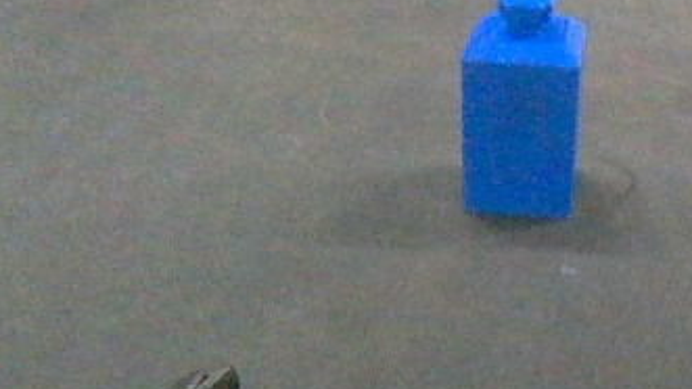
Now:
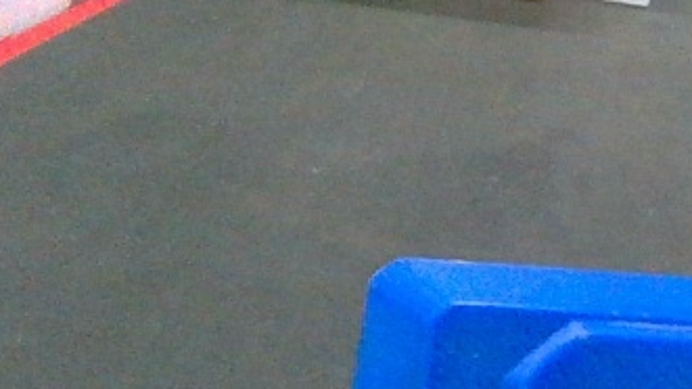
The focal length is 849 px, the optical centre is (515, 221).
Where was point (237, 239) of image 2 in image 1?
[156, 48]
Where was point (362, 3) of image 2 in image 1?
out of view
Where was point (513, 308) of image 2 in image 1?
moved
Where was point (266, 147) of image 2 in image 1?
out of view
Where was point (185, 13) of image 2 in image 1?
out of view
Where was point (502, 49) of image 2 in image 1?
out of view
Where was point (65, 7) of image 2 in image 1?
out of view
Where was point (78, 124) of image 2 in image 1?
out of view
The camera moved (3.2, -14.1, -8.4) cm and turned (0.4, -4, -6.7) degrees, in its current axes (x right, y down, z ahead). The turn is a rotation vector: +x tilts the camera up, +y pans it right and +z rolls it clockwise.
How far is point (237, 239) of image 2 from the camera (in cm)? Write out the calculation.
Match in image 1: (156, 48)
Lens distortion: small
With the camera's turn undone = (156, 48) rotated by (-0.4, 4, 6.7) degrees = (246, 22)
Shift in y = 22 - 239 = -217 px
Pixels from centre = 22 - 221 = -199 px
Depth = (focal length × move down - pixels from centre × move ahead) / shift = (849 × (-14.1) - (-199) × (-8.4)) / (-217) = (-11970.9 - 1671.6) / (-217) = -13642.5 / (-217) = 62.9 cm
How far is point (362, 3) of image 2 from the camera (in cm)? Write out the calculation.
Match in image 1: out of view, so can't triangulate
Depth ≈ 111.0 cm
